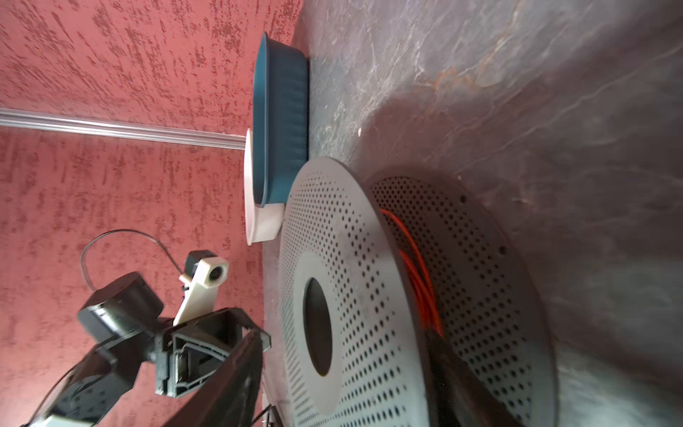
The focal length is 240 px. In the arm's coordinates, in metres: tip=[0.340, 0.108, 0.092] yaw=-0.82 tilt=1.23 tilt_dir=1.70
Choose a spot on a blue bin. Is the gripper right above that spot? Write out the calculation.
Blue bin: at (281, 73)
Going straight down, the gripper lands at: (361, 339)
Offset right in the picture ≈ -0.227 m
Offset up in the picture ≈ 0.251 m
Picture right, in the arm's axes = (cos(yaw), sin(yaw)) = (cos(-0.82), sin(-0.82)) = (0.682, -0.731)
Picture up, in the arm's axes = (-sin(yaw), cos(yaw)) = (0.731, 0.682)
Move = offset right × picture right + offset up × picture up = -0.227 × (0.682, -0.731) + 0.251 × (0.731, 0.682) = (0.029, 0.337) m
Goal = tip + move = (0.340, 0.108) + (0.029, 0.337) = (0.369, 0.445) m
Distance to move = √(0.029² + 0.337²) = 0.338 m
Lined up (within 0.02 m)? 0.338 ≥ 0.02, so no
